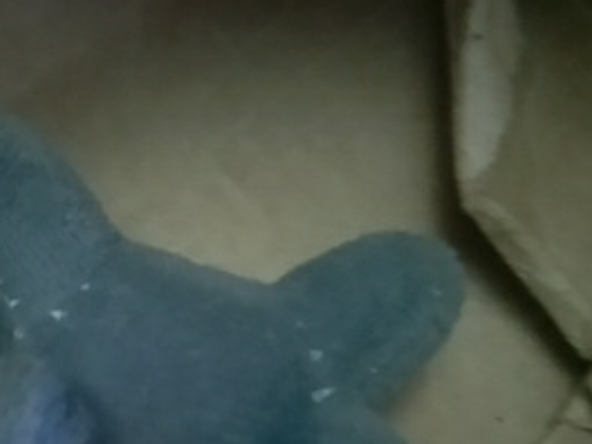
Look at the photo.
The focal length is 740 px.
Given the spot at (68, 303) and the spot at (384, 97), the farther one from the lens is the spot at (384, 97).
